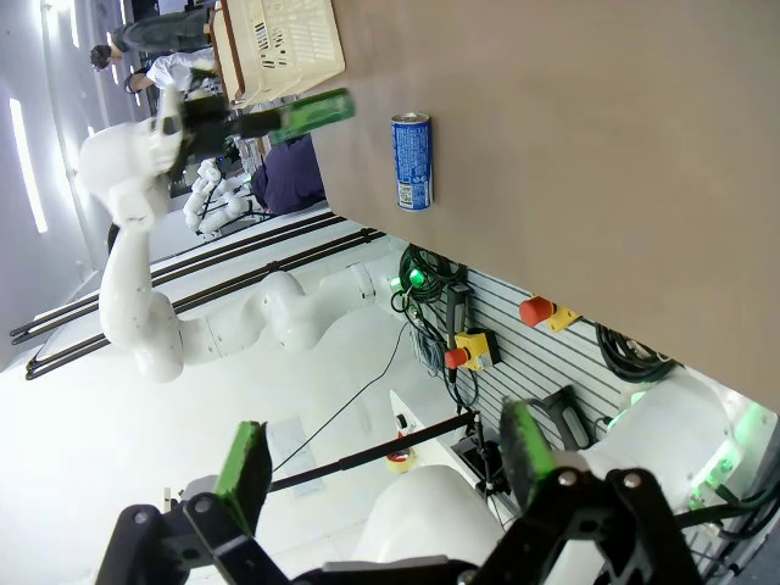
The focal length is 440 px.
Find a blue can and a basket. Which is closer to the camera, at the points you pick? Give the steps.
Blue can: at (410, 127), depth ≈ 54.8 cm
Basket: at (285, 45), depth ≈ 69.3 cm
Depths: 54.8 < 69.3
Answer: blue can
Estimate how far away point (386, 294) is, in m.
1.080
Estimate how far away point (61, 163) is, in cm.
314.0
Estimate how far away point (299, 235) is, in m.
1.762
